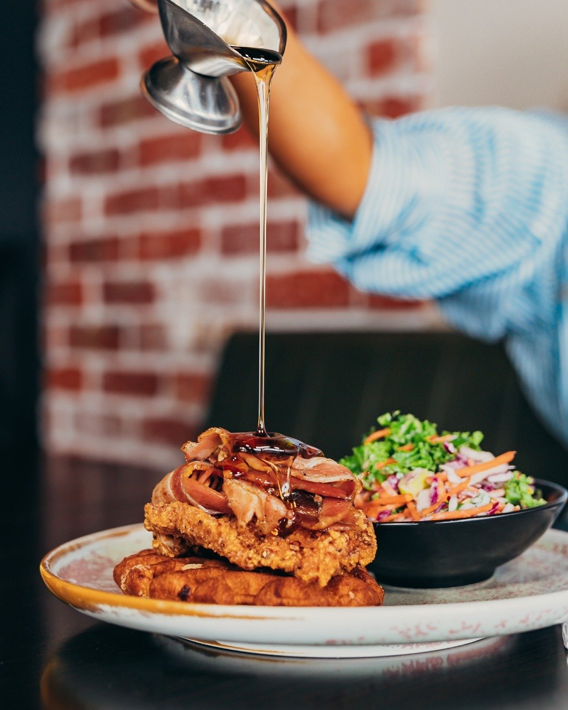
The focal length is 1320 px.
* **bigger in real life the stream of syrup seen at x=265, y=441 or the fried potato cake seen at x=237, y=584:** The stream of syrup
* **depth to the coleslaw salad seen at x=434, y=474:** 31.8 inches
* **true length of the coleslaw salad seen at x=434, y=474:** 4.8 inches
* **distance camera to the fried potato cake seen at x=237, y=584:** 26.0 inches
